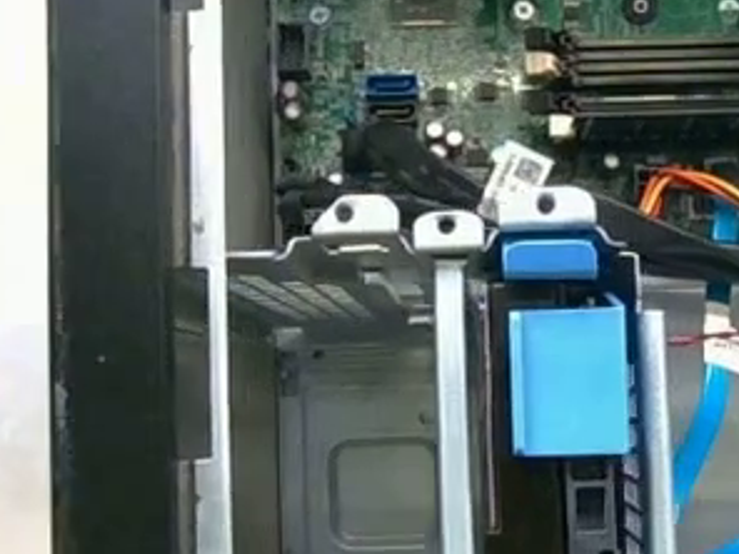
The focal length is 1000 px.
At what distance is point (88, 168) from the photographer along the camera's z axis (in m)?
0.170

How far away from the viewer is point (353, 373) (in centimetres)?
33.3

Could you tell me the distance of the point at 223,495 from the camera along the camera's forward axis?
0.549ft

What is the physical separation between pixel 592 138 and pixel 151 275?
18.4 cm

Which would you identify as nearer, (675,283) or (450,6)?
(675,283)

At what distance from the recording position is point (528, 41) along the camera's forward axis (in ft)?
1.005

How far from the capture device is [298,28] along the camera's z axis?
32.3cm

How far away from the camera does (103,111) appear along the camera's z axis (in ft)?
0.560

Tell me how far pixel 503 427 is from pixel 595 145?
162 millimetres

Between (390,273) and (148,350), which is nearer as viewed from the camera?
(148,350)

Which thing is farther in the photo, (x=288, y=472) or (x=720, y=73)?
(x=288, y=472)

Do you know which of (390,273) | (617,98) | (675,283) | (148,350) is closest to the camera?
(148,350)

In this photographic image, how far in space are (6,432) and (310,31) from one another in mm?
168

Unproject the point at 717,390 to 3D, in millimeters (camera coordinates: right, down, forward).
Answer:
(92, 30, 252)

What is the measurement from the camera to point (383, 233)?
7.01 inches

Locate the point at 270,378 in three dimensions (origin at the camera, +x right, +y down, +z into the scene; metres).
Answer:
(-0.030, 0.032, 0.320)

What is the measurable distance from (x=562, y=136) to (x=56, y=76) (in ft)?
0.551

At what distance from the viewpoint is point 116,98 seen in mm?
171

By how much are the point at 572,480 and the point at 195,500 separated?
0.215 feet

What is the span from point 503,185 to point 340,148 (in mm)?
88

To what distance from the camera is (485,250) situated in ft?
0.582

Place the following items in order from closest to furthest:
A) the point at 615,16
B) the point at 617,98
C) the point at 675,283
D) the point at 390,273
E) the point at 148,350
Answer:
the point at 148,350
the point at 390,273
the point at 675,283
the point at 617,98
the point at 615,16

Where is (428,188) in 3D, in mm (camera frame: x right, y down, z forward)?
(16, -23, 265)
